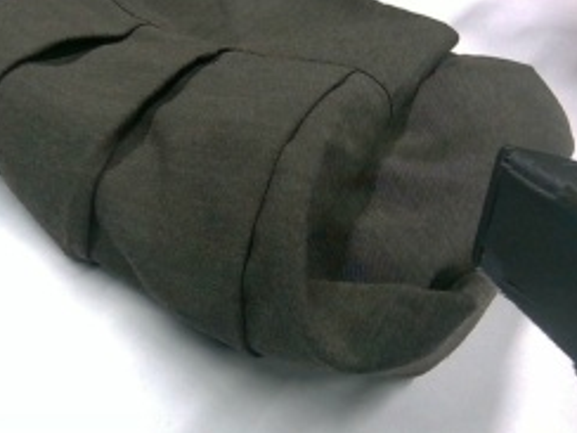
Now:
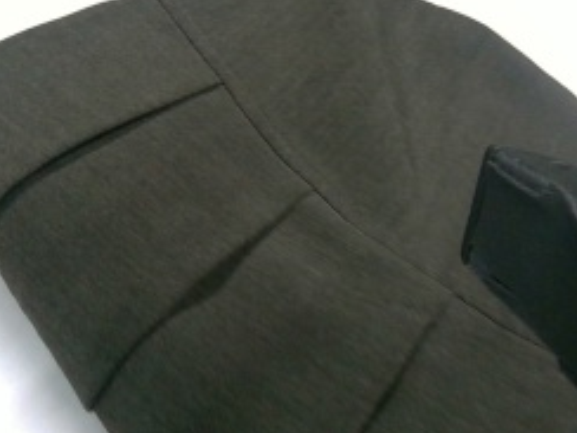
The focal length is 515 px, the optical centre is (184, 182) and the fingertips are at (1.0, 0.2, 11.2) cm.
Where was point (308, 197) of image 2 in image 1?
[143, 26]
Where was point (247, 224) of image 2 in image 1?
[95, 31]
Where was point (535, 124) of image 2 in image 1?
[326, 3]
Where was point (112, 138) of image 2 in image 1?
out of view
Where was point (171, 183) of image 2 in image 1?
[42, 12]
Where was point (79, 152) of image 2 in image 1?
out of view
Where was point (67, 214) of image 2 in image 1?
out of view
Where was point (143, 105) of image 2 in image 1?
out of view
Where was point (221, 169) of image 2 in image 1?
[80, 10]
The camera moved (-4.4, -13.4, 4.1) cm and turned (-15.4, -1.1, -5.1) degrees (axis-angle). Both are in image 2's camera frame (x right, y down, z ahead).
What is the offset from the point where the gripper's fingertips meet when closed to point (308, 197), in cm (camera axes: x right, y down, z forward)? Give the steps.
In image 1: (143, 26)
Lens distortion: small
Without the rotation = (143, 26) rotated by (15.4, 1.1, 5.1) degrees = (171, -146)
Shift in y = -146 − 197 = -343 px
Pixels from centre = -146 − 182 = -328 px
Depth = (focal length × move down − pixels from centre × move ahead) ÷ shift = (515 × (-13.4) − (-328) × 4.1) ÷ (-343) = (-6901 − (-1344.8)) ÷ (-343) = -5556.2 ÷ (-343) = 16.2 cm
Right of the camera = (x − centre x) × depth ÷ focal length = (308 − 184) × 16.2 ÷ 515 = 3.9 cm
Down from the camera = (y − centre y) × depth ÷ focal length = (197 − 182) × 16.2 ÷ 515 = 0.5 cm
From the fingertips = (right, down, depth) − fingertips = (3.9, 0.5, 16.2) − (1.0, 0.2, 11.2) = (2.9, 0.3, 5.0) cm
Between the fingers? no
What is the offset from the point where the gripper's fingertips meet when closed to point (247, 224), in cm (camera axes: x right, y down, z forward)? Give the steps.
In image 1: (95, 31)
Lens distortion: small
Without the rotation = (95, 31) rotated by (15.4, 1.1, 5.1) degrees = (116, -144)
Shift in y = -144 − 224 = -368 px
Pixels from centre = -144 − 182 = -326 px
Depth = (focal length × move down − pixels from centre × move ahead) ÷ shift = (515 × (-13.4) − (-326) × 4.1) ÷ (-368) = (-6901 − (-1336.6)) ÷ (-368) = -5564.4 ÷ (-368) = 15.1 cm
Right of the camera = (x − centre x) × depth ÷ focal length = (247 − 184) × 15.1 ÷ 515 = 1.8 cm
Down from the camera = (y − centre y) × depth ÷ focal length = (224 − 182) × 15.1 ÷ 515 = 1.2 cm
From the fingertips = (right, down, depth) − fingertips = (1.8, 1.2, 15.1) − (1.0, 0.2, 11.2) = (0.8, 1.0, 3.9) cm
Between the fingers? no
